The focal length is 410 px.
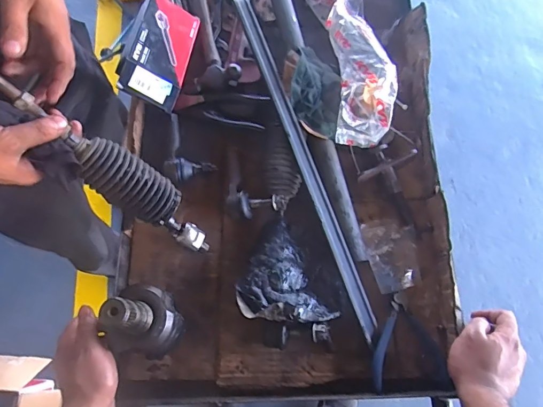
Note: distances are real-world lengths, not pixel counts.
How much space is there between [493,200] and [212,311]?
4.258 ft

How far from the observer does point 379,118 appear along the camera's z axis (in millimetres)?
604

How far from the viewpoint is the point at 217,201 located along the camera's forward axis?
24.71 inches

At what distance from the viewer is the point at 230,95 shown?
2.169 ft

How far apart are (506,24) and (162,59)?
1.79 m

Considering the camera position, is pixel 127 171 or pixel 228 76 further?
pixel 228 76

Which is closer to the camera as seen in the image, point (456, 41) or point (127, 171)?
point (127, 171)

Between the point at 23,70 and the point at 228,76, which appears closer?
the point at 23,70

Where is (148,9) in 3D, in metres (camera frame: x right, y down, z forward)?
(-0.189, -0.298, 0.628)

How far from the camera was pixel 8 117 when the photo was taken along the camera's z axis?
0.43m

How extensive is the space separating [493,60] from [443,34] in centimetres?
24.8

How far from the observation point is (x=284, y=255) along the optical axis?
555 millimetres

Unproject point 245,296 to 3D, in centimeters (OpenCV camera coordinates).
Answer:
(-3.4, 12.2, 53.3)

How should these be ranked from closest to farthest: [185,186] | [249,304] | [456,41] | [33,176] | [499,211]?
[33,176], [249,304], [185,186], [499,211], [456,41]

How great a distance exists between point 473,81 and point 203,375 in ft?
5.47

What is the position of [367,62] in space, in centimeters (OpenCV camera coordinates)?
(14.6, -21.5, 62.0)

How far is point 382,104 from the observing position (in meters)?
0.60

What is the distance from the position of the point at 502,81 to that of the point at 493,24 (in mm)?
287

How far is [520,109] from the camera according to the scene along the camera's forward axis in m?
1.69

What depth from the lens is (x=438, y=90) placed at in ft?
5.28

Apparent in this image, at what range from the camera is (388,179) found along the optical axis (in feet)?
1.98

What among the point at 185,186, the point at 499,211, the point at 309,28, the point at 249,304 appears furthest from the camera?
the point at 499,211

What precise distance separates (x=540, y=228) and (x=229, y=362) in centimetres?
137.4
